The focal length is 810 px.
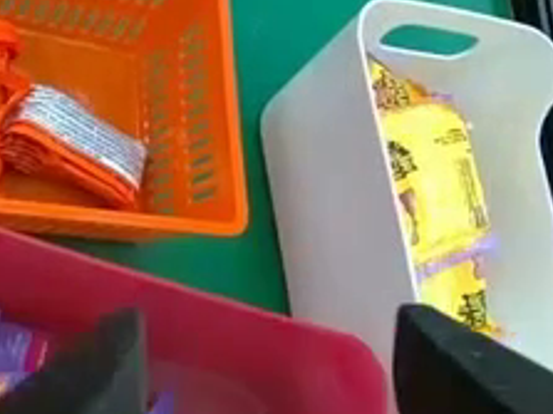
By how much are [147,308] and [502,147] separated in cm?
22.6

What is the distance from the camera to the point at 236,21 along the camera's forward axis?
1.310ft

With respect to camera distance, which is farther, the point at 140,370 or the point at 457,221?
the point at 457,221

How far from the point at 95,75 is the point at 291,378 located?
5.84 inches

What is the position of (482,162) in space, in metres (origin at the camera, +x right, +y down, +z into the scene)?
(0.104, -0.023, 0.426)

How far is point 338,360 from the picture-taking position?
0.30 meters

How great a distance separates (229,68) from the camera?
31.1 cm

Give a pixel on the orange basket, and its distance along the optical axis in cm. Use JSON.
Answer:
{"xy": [11, 58], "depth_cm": 30.6}

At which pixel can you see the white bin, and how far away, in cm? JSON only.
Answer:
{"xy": [536, 249], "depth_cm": 40.6}

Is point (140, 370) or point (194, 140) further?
point (194, 140)

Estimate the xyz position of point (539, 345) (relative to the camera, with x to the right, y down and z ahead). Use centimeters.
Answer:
(12.4, 6.6, 39.8)

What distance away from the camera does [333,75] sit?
337 mm

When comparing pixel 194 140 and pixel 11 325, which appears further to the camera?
pixel 194 140

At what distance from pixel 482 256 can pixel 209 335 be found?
15.6cm

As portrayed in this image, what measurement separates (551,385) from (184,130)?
25.1 centimetres

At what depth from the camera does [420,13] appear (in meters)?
0.36

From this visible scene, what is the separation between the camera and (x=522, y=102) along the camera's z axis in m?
0.41

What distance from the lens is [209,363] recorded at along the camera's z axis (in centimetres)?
31.7

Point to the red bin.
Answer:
(97, 303)

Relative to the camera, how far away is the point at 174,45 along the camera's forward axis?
33.3cm
